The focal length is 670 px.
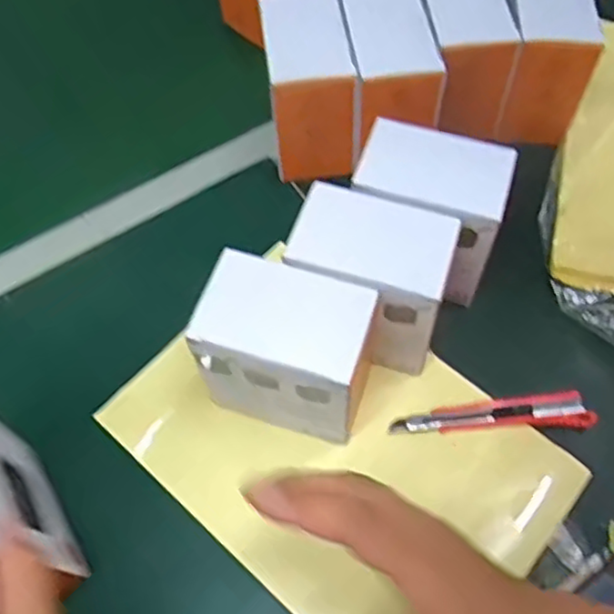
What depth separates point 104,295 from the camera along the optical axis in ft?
1.845

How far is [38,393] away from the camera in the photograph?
542mm

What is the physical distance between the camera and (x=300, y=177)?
1.819ft

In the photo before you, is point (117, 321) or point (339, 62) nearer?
point (339, 62)

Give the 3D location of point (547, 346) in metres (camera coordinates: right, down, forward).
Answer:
(0.186, 0.030, 0.507)

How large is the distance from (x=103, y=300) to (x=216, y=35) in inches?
14.24

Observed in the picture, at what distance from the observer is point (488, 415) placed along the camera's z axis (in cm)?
46.2

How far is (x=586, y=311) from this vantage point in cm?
49.2

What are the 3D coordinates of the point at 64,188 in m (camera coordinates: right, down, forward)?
(-0.301, -0.148, 0.841)

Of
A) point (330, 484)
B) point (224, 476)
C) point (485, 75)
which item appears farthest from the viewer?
point (485, 75)

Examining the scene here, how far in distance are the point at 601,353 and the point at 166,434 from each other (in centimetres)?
31.9

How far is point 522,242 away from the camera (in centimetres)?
50.6

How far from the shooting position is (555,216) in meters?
0.529

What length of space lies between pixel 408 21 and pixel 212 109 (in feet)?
1.176

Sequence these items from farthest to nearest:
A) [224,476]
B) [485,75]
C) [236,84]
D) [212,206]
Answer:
1. [236,84]
2. [212,206]
3. [485,75]
4. [224,476]

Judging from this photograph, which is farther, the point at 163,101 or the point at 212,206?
the point at 163,101

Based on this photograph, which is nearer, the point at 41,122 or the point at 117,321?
the point at 117,321

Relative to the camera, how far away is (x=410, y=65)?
47.7 centimetres

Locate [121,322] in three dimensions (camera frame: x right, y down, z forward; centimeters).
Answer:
(-15.5, 1.2, 57.2)

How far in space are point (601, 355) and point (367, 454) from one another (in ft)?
0.626

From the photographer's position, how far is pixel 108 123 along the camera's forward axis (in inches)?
32.31

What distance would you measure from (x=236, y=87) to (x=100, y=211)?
293 millimetres

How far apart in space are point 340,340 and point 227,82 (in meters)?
0.503
